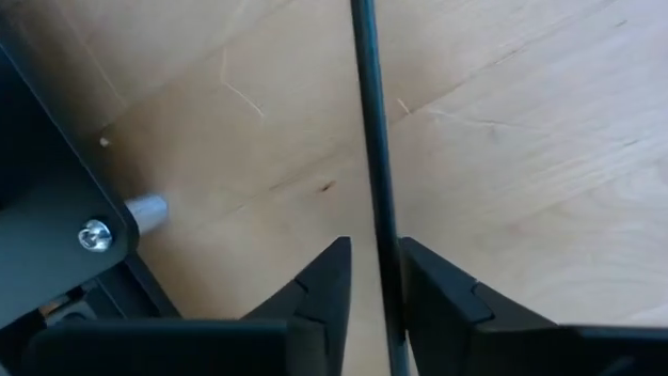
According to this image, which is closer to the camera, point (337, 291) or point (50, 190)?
point (337, 291)

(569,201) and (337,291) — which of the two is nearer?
(337,291)

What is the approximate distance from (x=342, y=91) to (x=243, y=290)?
8.0cm

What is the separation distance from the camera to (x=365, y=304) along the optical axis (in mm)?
124

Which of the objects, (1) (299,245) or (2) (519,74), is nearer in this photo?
(2) (519,74)

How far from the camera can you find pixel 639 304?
113 mm

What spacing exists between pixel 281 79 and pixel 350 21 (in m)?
0.027

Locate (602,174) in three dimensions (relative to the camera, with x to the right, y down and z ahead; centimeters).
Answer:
(8.3, -0.4, 10.4)

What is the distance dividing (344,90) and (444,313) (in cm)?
7.0

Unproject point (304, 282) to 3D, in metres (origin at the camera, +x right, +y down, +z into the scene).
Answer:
(-0.006, 0.020, 0.072)

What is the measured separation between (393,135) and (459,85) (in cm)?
2.4

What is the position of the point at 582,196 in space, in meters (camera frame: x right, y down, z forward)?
(0.078, 0.003, 0.106)

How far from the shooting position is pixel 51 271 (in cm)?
10.7

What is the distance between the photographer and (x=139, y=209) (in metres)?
0.116

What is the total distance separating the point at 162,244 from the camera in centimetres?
12.7

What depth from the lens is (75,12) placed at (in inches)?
4.36

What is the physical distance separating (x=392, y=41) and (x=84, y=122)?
0.349 feet

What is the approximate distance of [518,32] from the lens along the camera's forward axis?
97 millimetres

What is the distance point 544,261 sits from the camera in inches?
4.43

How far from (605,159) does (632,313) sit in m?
0.055

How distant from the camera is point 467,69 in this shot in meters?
0.101
